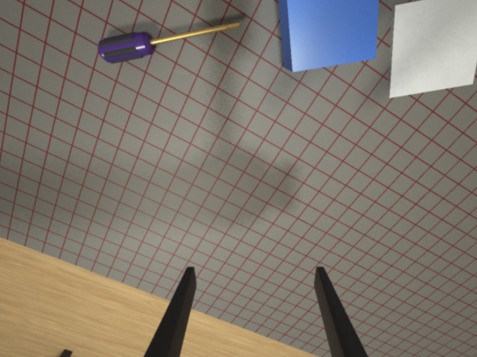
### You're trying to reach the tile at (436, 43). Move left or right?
Right, I think.

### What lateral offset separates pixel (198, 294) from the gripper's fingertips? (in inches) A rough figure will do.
Just about 3 in left.

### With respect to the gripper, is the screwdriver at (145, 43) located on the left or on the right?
Left, judging by the image.

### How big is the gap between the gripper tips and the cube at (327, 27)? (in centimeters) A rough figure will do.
I'd put it at 15 cm.

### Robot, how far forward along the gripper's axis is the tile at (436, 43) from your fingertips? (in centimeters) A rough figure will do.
Something like 12 cm.

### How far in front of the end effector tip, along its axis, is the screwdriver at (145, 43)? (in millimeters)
Roughly 108 mm.

